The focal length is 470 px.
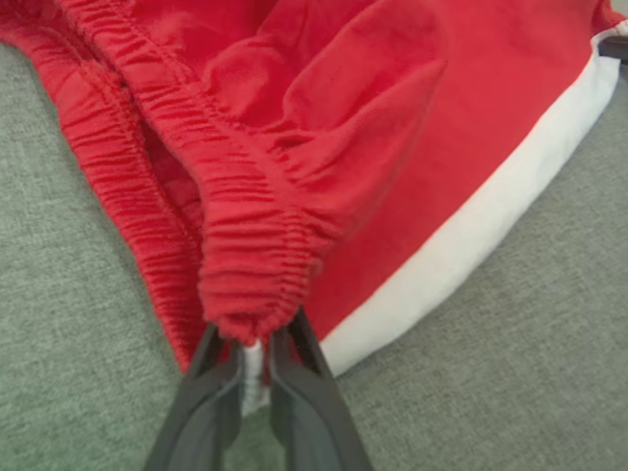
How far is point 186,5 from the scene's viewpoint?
14.0cm

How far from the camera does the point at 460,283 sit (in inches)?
5.22

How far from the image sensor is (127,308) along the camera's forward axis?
0.099 meters

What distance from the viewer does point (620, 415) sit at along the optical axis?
12.1 centimetres

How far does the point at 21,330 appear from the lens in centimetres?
8.9

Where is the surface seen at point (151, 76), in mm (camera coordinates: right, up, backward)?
(-42, 41, -118)

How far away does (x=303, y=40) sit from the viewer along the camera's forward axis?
138 mm

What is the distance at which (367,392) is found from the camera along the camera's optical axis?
10.4 centimetres

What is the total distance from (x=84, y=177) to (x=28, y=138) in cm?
2.1

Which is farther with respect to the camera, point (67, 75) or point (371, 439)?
point (67, 75)

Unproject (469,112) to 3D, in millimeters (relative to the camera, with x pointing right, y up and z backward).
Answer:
(53, 42, -172)

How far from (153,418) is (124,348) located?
0.016m

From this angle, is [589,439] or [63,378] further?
[589,439]

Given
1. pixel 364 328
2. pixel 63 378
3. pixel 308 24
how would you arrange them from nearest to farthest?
pixel 63 378
pixel 364 328
pixel 308 24

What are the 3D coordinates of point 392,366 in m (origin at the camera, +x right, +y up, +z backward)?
(0.018, -0.030, -0.110)

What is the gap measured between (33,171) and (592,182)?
0.181 meters

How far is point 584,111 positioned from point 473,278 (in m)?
0.105

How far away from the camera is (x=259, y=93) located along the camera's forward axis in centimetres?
12.6

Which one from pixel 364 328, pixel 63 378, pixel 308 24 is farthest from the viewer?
pixel 308 24

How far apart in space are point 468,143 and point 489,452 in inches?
3.84

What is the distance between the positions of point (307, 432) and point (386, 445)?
39 mm

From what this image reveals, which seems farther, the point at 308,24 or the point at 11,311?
the point at 308,24

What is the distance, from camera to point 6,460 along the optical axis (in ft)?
0.245
